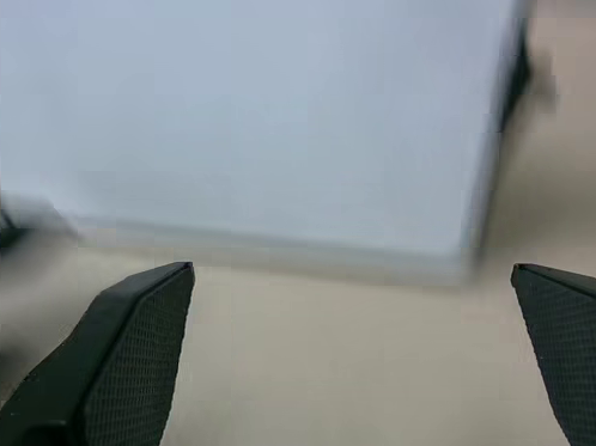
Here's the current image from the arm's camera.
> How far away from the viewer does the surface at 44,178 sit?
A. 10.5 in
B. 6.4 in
A. 10.5 in
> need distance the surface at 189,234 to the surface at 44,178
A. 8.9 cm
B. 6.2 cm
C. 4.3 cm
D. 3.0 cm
A. 8.9 cm
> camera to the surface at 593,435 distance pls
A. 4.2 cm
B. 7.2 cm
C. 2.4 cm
B. 7.2 cm
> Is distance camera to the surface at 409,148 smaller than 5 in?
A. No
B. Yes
A. No
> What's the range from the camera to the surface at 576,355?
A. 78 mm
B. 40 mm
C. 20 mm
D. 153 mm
A. 78 mm
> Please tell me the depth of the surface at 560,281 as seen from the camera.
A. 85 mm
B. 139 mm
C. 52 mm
A. 85 mm
